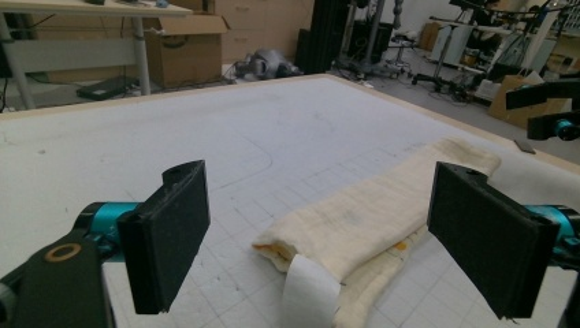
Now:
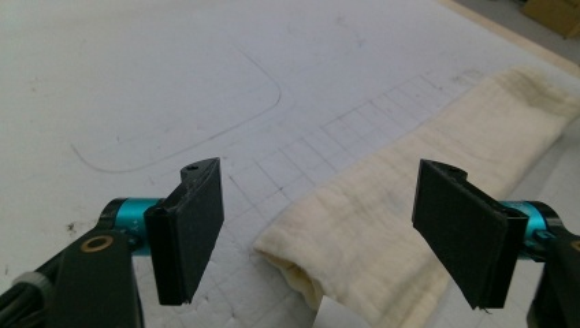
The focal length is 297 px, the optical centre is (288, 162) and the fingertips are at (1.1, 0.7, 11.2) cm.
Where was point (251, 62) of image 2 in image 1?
[250, 142]
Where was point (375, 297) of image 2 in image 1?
[336, 268]
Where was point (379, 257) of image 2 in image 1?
[341, 247]
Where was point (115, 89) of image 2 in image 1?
[156, 159]
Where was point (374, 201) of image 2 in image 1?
[337, 216]
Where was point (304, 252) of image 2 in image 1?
[285, 237]
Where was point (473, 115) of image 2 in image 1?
[415, 167]
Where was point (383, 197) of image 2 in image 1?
[344, 214]
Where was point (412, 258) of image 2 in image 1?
[364, 246]
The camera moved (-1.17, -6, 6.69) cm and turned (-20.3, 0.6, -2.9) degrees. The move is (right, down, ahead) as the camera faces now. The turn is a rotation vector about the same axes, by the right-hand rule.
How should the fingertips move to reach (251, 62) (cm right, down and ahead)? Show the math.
Same point in image 1: (250, 142)
Lens distortion: small
With the camera's turn undone = (250, 142) rotated by (20.3, -0.6, 2.9) degrees = (247, 26)
Parallax in y = 26 − 62 = -36 px
Pixels from centre = 26 − 162 = -136 px
Depth = (focal length × move down − pixels from centre × move ahead) ÷ parallax = (297 × (-6) − (-136) × 6.69) ÷ (-36) = (-1782 − (-909.84)) ÷ (-36) = -872.16 ÷ (-36) = 24.2 cm
Right of the camera = (x − centre x) × depth ÷ focal length = (251 − 288) × 24.2 ÷ 297 = -3.0 cm
Down from the camera = (y − centre y) × depth ÷ focal length = (62 − 162) × 24.2 ÷ 297 = -8.1 cm
Offset = (right, down, depth) − fingertips = (-3.0, -8.1, 24.2) − (1.1, 0.7, 11.2) = (-4.1, -8.8, 13.0) cm
Between the fingers? no
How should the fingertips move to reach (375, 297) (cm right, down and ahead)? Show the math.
Same point in image 1: (336, 268)
Lens distortion: small
With the camera's turn undone = (336, 268) rotated by (20.3, -0.6, 2.9) degrees = (328, 161)
Parallax in y = 161 − 297 = -136 px
Pixels from centre = 161 − 162 = -1 px
Depth = (focal length × move down − pixels from centre × move ahead) ÷ parallax = (297 × (-6) − (-1) × 6.69) ÷ (-136) = (-1782 − (-6.69)) ÷ (-136) = -1775.31 ÷ (-136) = 13.1 cm
Right of the camera = (x − centre x) × depth ÷ focal length = (375 − 288) × 13.1 ÷ 297 = 3.8 cm
Down from the camera = (y − centre y) × depth ÷ focal length = (297 − 162) × 13.1 ÷ 297 = 6.0 cm
Offset = (right, down, depth) − fingertips = (3.8, 6.0, 13.1) − (1.1, 0.7, 11.2) = (2.7, 5.3, 1.9) cm
Between the fingers? no
